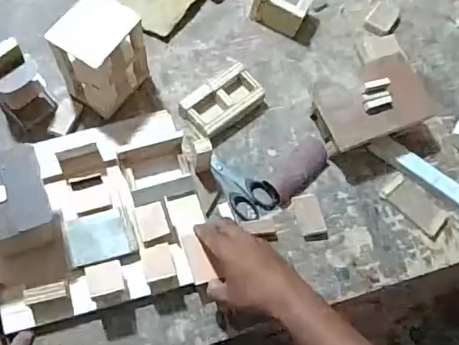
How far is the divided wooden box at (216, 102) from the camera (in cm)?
75.9
